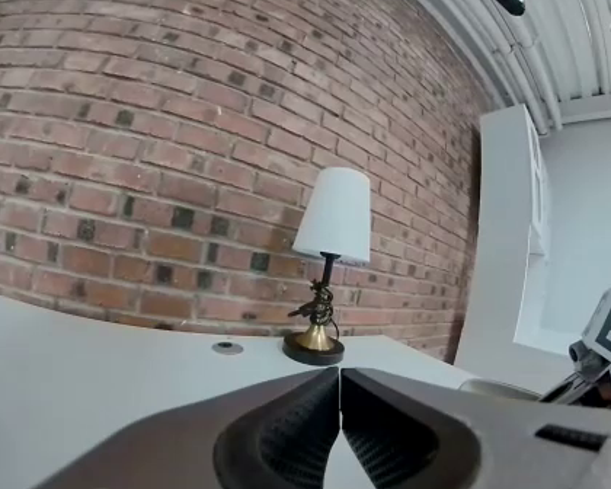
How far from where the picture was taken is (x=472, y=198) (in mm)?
937

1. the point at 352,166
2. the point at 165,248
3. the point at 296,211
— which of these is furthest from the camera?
the point at 352,166

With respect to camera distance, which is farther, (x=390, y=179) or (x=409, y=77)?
(x=409, y=77)

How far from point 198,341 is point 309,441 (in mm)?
384

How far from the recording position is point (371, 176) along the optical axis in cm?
62.9

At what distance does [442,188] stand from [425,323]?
57.3 centimetres

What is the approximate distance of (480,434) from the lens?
0.115 feet

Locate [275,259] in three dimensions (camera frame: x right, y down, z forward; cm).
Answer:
(-6.9, 3.5, 50.5)

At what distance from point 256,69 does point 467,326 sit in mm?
1212

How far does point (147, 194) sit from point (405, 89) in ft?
2.94

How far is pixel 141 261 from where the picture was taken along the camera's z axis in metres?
0.38

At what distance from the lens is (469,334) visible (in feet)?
2.53

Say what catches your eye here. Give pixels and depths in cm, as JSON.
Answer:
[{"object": "red brick wall", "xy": [157, 112], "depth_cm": 38.7}]

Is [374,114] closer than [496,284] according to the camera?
Yes

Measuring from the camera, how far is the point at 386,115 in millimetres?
655

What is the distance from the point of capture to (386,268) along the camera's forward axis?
661 mm

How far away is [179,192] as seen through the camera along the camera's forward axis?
1.365 ft

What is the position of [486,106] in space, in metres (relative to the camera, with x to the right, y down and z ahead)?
(1.221, -1.006, 1.108)
